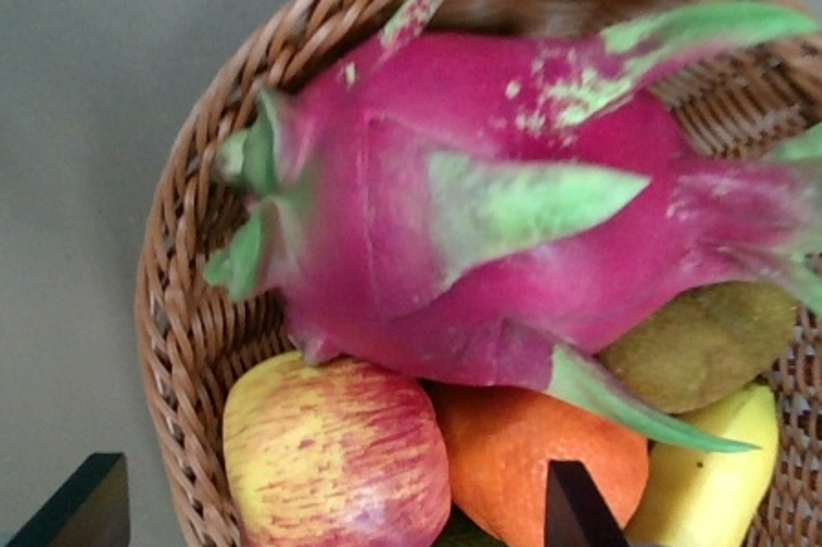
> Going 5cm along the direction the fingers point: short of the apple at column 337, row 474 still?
no
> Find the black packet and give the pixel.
not visible
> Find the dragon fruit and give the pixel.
column 487, row 216
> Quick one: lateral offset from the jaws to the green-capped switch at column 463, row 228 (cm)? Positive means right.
not visible
